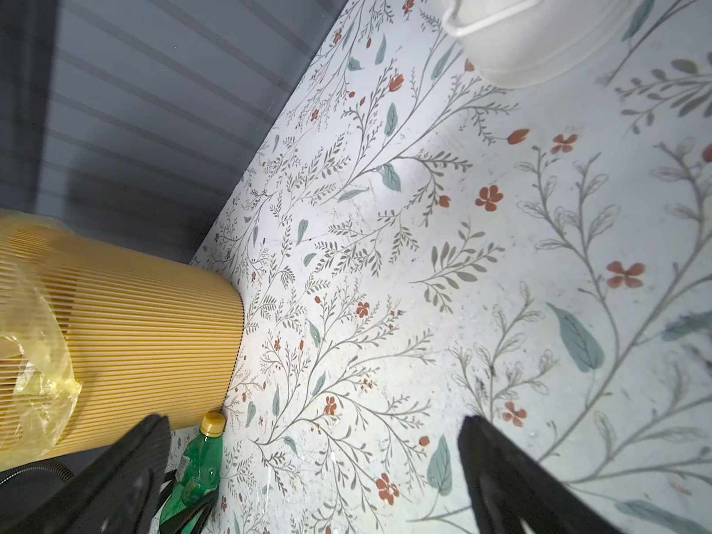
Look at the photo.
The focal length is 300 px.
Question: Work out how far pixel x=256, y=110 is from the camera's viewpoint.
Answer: 464 mm or so.

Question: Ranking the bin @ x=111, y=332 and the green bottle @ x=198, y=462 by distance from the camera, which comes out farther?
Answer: Probably the green bottle.

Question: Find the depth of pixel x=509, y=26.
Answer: Somewhere near 164 mm.

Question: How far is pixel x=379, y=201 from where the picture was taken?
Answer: Close to 280 mm.

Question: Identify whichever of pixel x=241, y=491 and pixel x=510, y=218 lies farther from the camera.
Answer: Pixel x=241, y=491 is further.

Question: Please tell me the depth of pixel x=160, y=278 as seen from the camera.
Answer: Roughly 360 mm.

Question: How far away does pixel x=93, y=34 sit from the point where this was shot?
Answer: Estimated at 314 mm.

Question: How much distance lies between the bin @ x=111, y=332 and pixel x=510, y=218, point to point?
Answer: They're about 381 mm apart.

